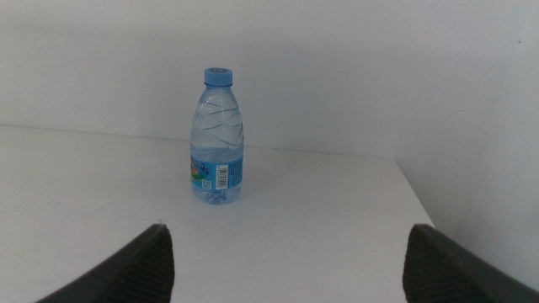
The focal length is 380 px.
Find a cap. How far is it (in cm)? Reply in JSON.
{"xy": [217, 75], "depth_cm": 42.5}
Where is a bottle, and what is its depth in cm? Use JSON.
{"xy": [217, 125], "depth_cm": 44.1}
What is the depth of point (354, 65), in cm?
59.9
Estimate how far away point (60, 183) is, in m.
0.489
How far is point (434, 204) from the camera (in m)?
0.702
